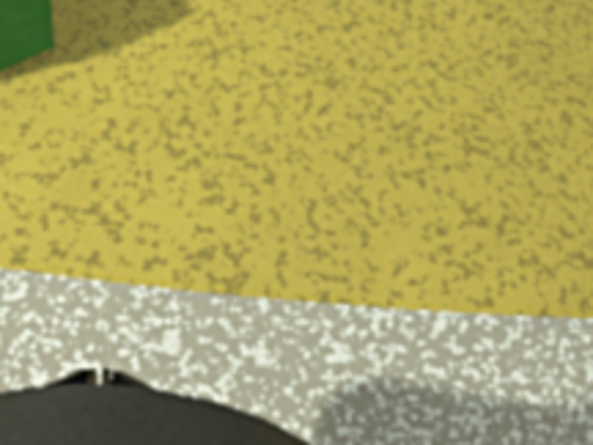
Operator: Going by depth from the camera, is the spot at pixel (177, 287) the nearer one relative to the spot at pixel (259, 81)?
A. No B. Yes
Robot: B. Yes
Operator: How far back is the spot at pixel (407, 26) relative to the spot at pixel (199, 86), as seen by the camera?
A. 7.3 cm B. 4.2 cm
Robot: B. 4.2 cm
Operator: how far away is the spot at pixel (177, 287) from the spot at pixel (259, 81)
A. 9.1 cm B. 16.7 cm
Robot: A. 9.1 cm
Operator: Are the camera and the spot at pixel (330, 210) separated by more than 20 cm?
A. No B. Yes
Robot: B. Yes
Operator: Along the viewing direction, how far away is the spot at pixel (583, 399)?
A. 58.2 cm B. 96.3 cm C. 21.3 cm D. 35.2 cm
Robot: C. 21.3 cm
Operator: How long would a straight line from the spot at pixel (267, 276) to the spot at pixel (583, 399) be?
A. 6.1 cm B. 10.2 cm C. 17.1 cm
Robot: B. 10.2 cm
Operator: how far away is the spot at pixel (267, 276) from the camera in this shot
A. 40.8 cm B. 75.8 cm C. 21.9 cm
Robot: C. 21.9 cm
